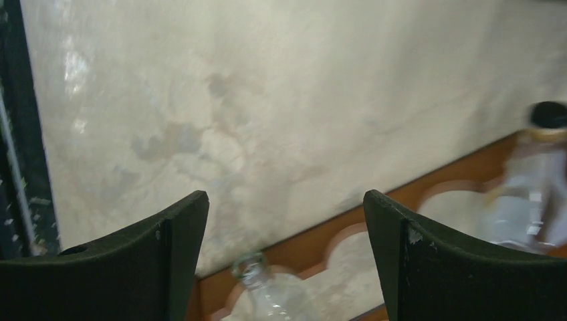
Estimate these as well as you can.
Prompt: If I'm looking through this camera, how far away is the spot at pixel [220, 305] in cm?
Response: 25.6 cm.

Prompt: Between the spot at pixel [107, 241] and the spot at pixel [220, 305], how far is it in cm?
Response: 20.1 cm.

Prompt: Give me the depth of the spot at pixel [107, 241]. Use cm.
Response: 8.3 cm.

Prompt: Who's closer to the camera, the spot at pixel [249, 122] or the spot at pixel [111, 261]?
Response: The spot at pixel [111, 261].

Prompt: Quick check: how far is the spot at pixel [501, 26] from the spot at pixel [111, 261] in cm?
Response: 30.7 cm.

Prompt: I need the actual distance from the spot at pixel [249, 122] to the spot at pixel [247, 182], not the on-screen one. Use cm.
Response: 5.3 cm.

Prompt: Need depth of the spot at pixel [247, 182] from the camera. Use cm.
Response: 24.4 cm.

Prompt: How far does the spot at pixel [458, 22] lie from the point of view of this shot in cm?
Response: 22.4 cm.

